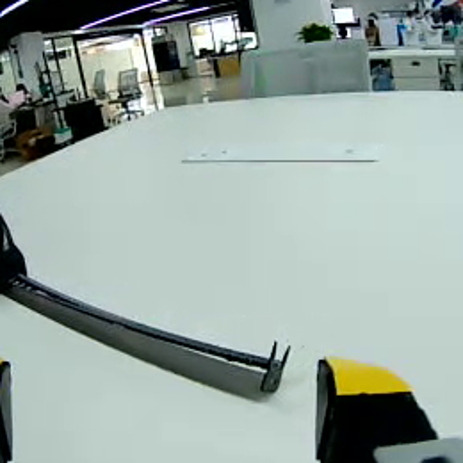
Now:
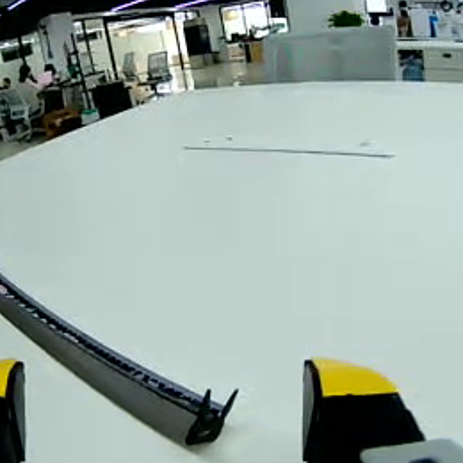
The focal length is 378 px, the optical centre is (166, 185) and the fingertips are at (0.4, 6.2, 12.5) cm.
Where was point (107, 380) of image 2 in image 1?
[176, 360]
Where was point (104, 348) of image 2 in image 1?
[168, 335]
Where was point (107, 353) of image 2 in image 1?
[173, 339]
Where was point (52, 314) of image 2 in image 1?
[102, 314]
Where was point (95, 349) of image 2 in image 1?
[160, 338]
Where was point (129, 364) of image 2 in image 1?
[197, 344]
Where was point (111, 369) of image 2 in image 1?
[179, 351]
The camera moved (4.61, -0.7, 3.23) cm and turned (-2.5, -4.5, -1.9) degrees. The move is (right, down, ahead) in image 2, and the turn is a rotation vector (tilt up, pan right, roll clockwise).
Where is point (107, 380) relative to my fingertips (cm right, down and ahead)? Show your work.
Match in image 1: (176, 360)
Lens distortion: large, but it has little effect on this depth
Without the rotation = (176, 360) rotated by (2.5, 4.5, 1.9) degrees = (200, 342)
Parallax in x = 200 − 107 = 93 px
Pixels from centre = 200 − 166 = 34 px
Depth = (focal length × move right − pixels from centre × move ahead) ÷ parallax = (378 × 4.61 − 34 × 3.23) ÷ 93 = (1742.58 − 109.82) ÷ 93 = 1632.76 ÷ 93 = 17.6 cm
Right of the camera ≈ -3.0 cm
Down from the camera ≈ 10.2 cm
Offset = (right, down, depth) − fingertips = (-3.0, 10.2, 17.6) − (0.4, 6.2, 12.5) = (-3.4, 4.0, 5.1) cm
Would the fingertips close on that exact spot? no
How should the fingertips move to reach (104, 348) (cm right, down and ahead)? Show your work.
Match in image 1: (168, 335)
Lens distortion: large, but it has little effect on this depth
Without the rotation = (168, 335) rotated by (2.5, 4.5, 1.9) degrees = (193, 317)
Parallax in x = 193 − 104 = 89 px
Pixels from centre = 193 − 166 = 27 px
Depth = (focal length × move right − pixels from centre × move ahead) ÷ parallax = (378 × 4.61 − 27 × 3.23) ÷ 89 = (1742.58 − 87.21) ÷ 89 = 1655.37 ÷ 89 = 18.6 cm
Right of the camera ≈ -3.3 cm
Down from the camera ≈ 8.6 cm
Offset = (right, down, depth) − fingertips = (-3.3, 8.6, 18.6) − (0.4, 6.2, 12.5) = (-3.7, 2.4, 6.1) cm
Would the fingertips close on that exact spot? no
